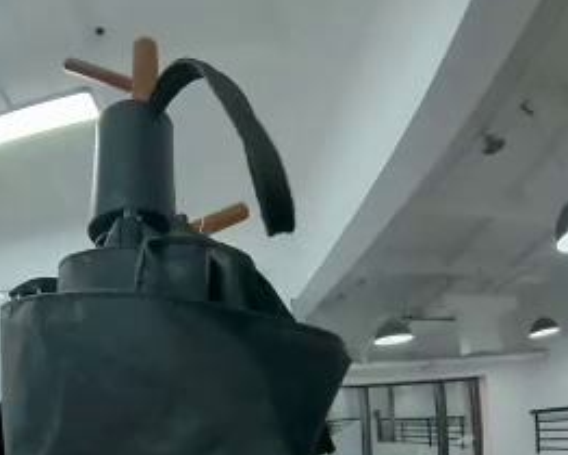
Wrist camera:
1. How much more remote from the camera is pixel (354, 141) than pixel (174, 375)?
That's about 163cm.
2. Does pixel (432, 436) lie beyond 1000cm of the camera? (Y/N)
N
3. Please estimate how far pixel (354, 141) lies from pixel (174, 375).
Estimated: 172cm.
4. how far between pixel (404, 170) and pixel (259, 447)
They're about 147cm apart.
